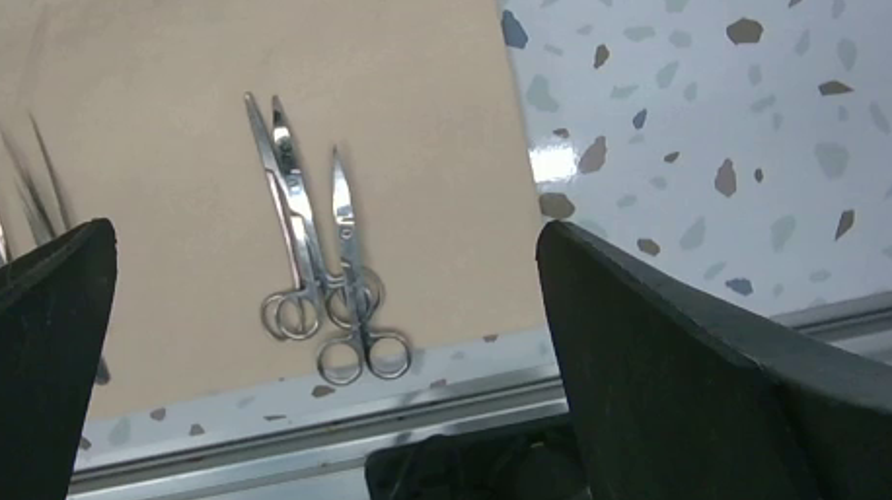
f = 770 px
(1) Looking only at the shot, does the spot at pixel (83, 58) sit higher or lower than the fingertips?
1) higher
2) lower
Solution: 1)
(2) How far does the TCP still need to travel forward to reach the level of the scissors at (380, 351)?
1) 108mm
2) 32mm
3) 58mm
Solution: 1)
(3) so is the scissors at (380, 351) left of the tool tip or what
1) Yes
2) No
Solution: 2)
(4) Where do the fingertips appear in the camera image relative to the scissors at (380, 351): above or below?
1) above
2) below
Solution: 1)
